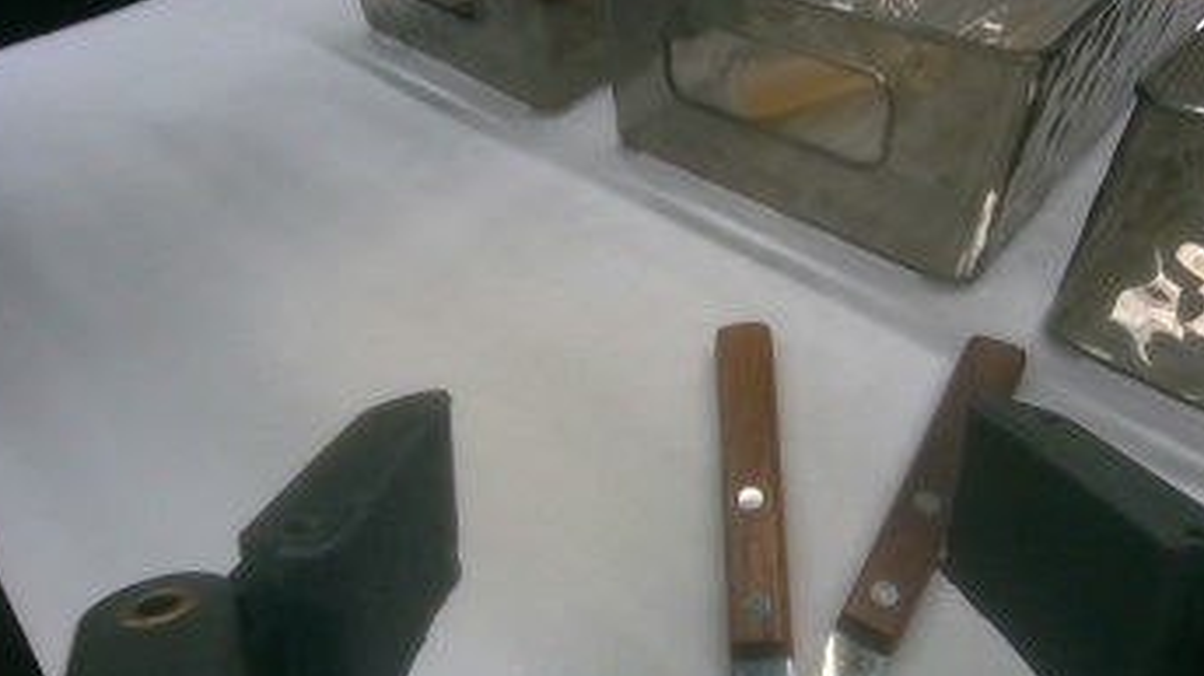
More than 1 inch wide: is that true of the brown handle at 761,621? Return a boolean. False
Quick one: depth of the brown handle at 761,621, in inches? About 6.4 inches
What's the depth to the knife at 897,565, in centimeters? About 17.0 centimeters
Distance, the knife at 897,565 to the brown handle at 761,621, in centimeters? About 3.4 centimeters
